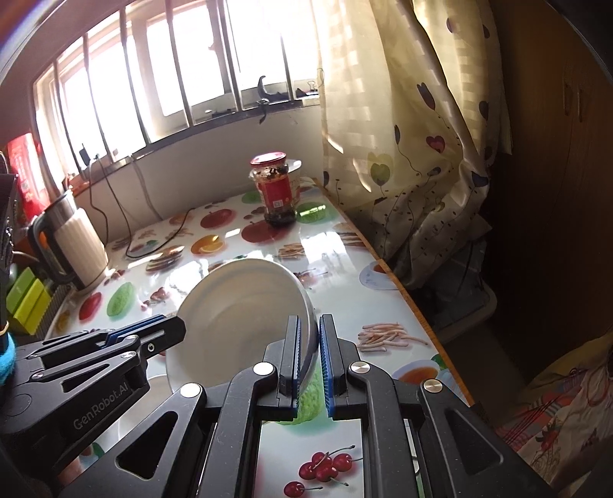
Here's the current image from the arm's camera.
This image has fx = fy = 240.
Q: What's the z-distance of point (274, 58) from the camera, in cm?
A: 48
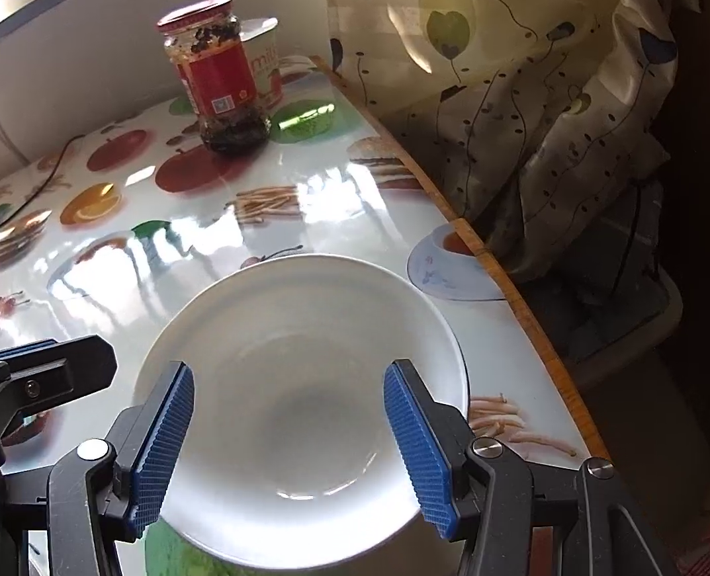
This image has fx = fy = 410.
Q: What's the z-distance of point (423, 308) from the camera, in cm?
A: 14
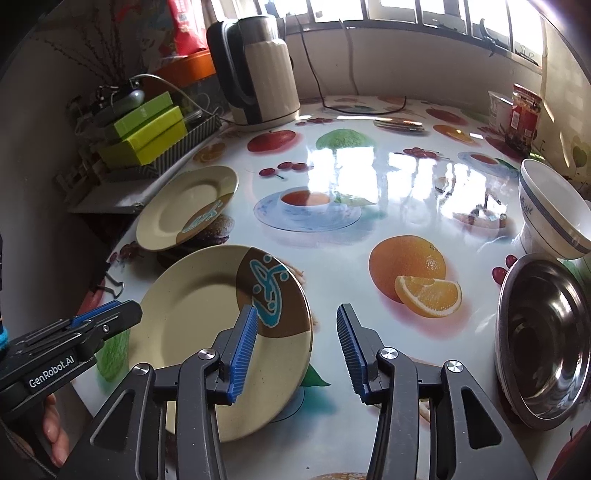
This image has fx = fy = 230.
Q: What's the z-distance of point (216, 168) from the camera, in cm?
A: 28
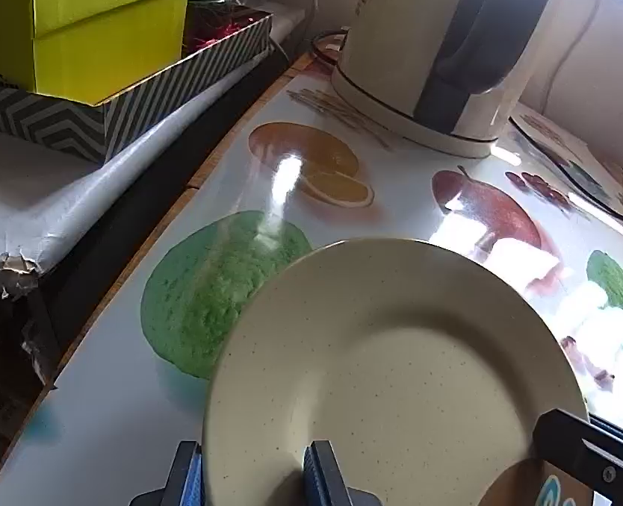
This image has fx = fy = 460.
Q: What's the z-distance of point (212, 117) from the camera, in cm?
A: 31
